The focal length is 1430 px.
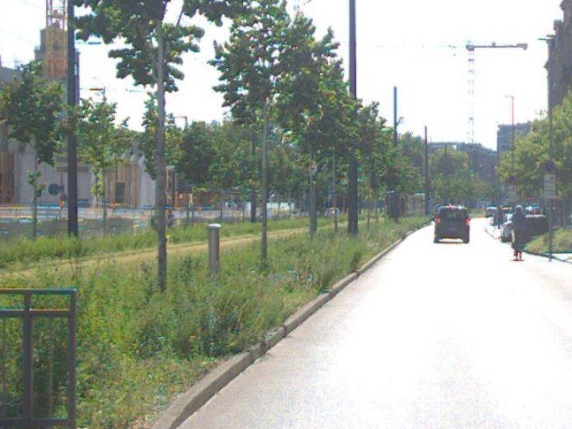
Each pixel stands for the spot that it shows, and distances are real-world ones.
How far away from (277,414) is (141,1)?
6683 mm

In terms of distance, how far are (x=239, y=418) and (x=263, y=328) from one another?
512 cm

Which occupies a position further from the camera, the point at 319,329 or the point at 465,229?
the point at 465,229

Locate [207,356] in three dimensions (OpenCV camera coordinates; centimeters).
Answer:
(-70, 122, 1310)

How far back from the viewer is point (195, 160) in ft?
252

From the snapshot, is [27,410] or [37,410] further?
[27,410]

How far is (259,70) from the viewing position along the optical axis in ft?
85.7

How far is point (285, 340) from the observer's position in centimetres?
1726

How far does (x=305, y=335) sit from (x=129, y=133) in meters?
40.4

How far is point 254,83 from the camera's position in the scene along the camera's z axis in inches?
1030

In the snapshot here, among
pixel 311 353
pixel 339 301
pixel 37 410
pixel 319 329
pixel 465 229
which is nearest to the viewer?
pixel 37 410

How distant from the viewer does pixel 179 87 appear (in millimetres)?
17056

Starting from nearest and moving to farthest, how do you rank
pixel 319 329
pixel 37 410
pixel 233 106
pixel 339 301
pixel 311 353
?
1. pixel 37 410
2. pixel 311 353
3. pixel 319 329
4. pixel 339 301
5. pixel 233 106

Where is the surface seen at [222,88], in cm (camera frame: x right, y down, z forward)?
(-115, -221, 2676)

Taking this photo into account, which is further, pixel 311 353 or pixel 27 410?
pixel 311 353

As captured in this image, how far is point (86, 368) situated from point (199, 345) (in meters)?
2.18

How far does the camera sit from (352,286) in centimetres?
2922

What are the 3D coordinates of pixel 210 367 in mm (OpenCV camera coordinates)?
(-665, 1306, 13006)

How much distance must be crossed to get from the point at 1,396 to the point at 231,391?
190 centimetres

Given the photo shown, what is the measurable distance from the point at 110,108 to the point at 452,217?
75.4 feet

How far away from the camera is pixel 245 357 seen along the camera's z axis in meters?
14.1

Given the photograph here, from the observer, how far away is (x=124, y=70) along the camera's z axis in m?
17.0

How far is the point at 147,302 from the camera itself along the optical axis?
1575cm
